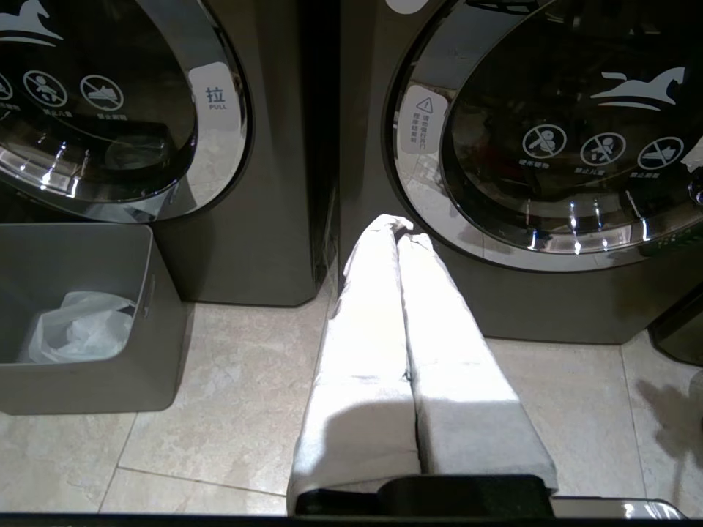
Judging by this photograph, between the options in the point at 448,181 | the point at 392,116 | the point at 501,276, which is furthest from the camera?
the point at 501,276

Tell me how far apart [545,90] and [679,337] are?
746 mm

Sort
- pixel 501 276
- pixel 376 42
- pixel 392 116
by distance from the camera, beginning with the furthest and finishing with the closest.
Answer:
pixel 501 276
pixel 392 116
pixel 376 42

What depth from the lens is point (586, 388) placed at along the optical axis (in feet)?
3.388

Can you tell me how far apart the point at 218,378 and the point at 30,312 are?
1.408 feet

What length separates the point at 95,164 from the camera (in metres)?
0.757

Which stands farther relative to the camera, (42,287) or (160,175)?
(42,287)

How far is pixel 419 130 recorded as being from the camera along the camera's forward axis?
2.042ft

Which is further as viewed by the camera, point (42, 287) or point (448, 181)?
point (42, 287)

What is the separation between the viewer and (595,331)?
1.026 m

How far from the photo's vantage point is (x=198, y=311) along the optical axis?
3.610 feet

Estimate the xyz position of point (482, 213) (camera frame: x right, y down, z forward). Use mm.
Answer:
(203, -78, 750)

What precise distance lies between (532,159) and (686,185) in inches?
8.96

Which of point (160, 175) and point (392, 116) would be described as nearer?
point (392, 116)

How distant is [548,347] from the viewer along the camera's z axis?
1.082m

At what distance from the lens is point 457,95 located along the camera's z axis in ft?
1.887

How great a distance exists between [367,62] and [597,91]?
0.270 metres

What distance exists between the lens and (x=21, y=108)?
670 mm

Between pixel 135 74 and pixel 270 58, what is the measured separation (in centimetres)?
17.7

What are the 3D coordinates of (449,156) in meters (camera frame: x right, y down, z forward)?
(0.133, -0.147, 0.660)

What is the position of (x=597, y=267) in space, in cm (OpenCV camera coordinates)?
(41.7, 0.7, 81.4)

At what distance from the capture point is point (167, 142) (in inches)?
27.79

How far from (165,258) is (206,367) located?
251 millimetres
